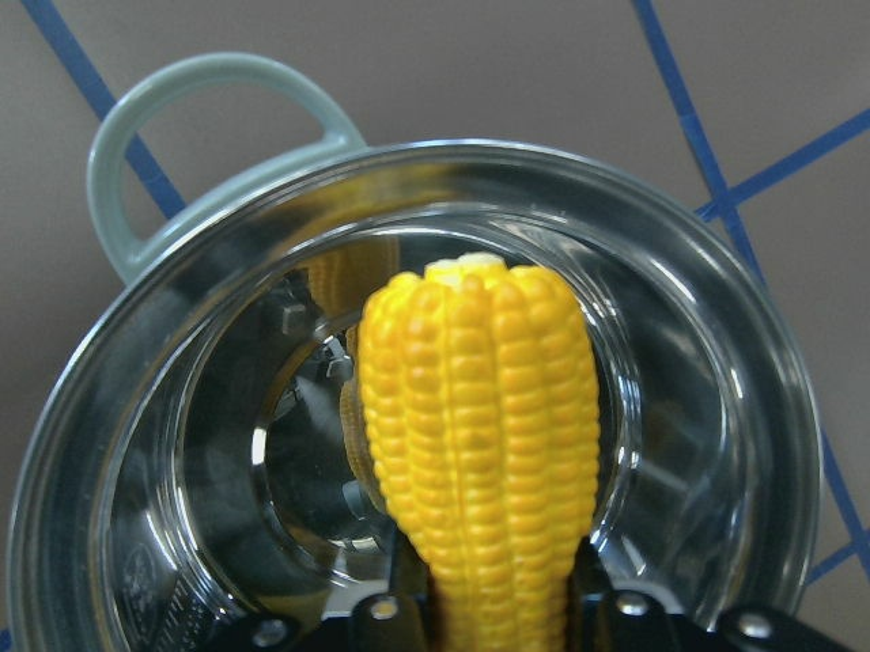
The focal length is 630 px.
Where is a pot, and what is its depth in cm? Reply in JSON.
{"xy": [192, 499], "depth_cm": 24.6}
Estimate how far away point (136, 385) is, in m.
0.166
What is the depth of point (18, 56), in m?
0.252
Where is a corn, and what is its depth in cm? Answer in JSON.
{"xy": [479, 381], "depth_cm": 11.5}
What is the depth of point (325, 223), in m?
0.171
